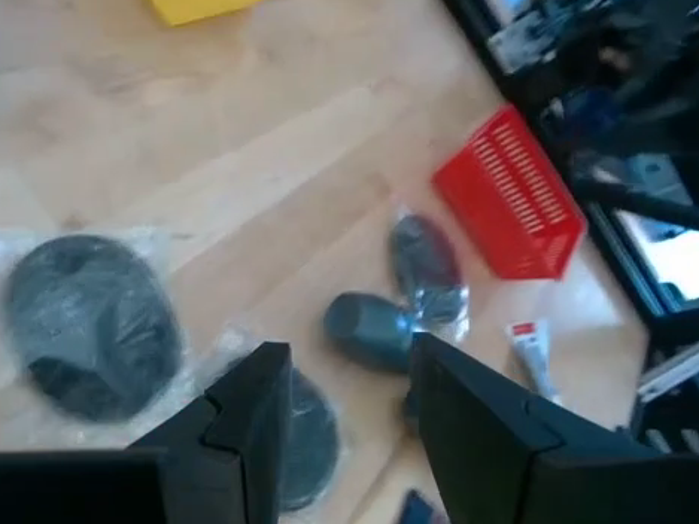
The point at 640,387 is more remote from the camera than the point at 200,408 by fifty-four centimetres.
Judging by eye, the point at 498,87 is sixty-two centimetres from the camera.
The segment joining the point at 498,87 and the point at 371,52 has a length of twenty-two centimetres.
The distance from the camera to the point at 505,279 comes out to forty-nine centimetres.
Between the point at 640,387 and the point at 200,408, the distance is sixty-seven centimetres.
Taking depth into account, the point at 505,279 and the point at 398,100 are twenty centimetres apart.
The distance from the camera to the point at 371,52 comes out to forty-seven centimetres.
